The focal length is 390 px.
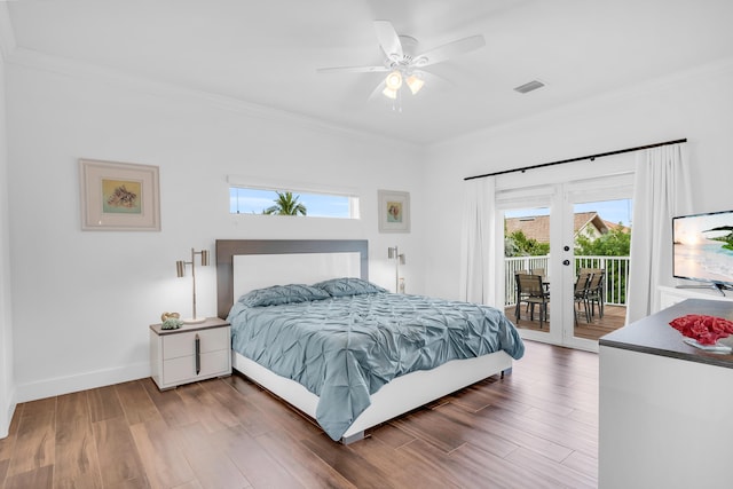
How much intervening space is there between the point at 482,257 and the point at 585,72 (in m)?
2.48

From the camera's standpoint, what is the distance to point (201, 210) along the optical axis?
13.0 feet

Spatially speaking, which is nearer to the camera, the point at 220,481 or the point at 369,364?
the point at 220,481

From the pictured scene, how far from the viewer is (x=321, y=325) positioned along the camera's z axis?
291cm

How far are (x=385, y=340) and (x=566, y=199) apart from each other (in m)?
3.18

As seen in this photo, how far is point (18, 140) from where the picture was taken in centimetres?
310

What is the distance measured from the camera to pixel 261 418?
2.76 m

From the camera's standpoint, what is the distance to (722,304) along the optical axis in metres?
2.37

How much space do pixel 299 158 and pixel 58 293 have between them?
2734 millimetres

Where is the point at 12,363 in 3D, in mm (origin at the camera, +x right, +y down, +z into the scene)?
(-2755, 926, 3016)

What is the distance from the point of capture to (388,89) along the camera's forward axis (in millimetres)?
2994

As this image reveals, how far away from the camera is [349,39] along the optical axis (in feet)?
9.53

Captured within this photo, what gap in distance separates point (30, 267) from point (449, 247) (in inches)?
187

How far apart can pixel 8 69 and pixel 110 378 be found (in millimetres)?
2653

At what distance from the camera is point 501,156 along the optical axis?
5141mm

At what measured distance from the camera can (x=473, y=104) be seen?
431cm

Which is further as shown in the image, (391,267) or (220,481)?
(391,267)

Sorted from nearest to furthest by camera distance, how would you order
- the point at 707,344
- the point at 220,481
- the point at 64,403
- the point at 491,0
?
the point at 707,344 → the point at 220,481 → the point at 491,0 → the point at 64,403

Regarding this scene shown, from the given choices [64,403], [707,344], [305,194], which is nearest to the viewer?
[707,344]

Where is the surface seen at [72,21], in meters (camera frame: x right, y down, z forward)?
(-2.02, -1.54, 2.67)

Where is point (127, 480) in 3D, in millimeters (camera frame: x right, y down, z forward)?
(-1262, 1247, 2051)

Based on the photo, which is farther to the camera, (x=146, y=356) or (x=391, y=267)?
(x=391, y=267)

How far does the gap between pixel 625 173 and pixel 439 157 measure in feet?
8.34
